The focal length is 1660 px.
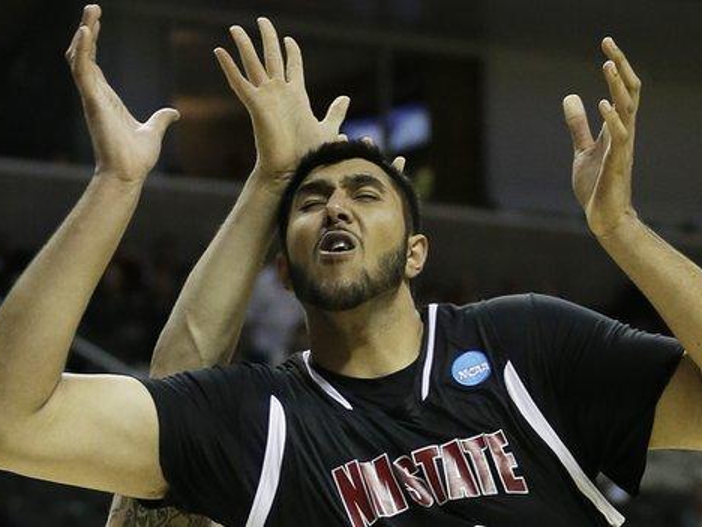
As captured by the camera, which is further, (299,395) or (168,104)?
(168,104)

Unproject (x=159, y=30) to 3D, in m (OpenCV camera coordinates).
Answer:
(-2.12, -2.58, 18.44)

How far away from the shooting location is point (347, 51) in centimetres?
1925

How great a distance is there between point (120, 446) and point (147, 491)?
17 centimetres

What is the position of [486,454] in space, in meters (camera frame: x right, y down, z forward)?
(0.30, 0.42, 3.67)

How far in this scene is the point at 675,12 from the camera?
1788 centimetres

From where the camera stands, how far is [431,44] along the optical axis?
19.8 meters

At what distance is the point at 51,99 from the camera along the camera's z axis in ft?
58.8

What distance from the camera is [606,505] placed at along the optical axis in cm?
370

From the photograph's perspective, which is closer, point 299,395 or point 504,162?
point 299,395

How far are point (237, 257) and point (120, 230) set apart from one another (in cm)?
87

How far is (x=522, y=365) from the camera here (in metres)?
3.85

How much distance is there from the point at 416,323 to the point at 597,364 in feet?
1.61

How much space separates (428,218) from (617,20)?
3.07 m

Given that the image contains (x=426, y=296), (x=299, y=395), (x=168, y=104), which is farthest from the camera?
(x=168, y=104)

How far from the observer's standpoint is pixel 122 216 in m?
3.46

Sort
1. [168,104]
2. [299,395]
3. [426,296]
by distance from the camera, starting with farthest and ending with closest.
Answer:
[168,104]
[426,296]
[299,395]

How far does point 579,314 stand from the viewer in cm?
391

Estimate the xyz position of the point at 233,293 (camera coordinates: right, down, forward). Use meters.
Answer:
(-0.31, 0.08, 4.30)

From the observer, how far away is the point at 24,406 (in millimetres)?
3347

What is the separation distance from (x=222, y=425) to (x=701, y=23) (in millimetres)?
15317

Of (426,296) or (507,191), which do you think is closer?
(426,296)

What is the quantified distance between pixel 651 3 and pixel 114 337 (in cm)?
783
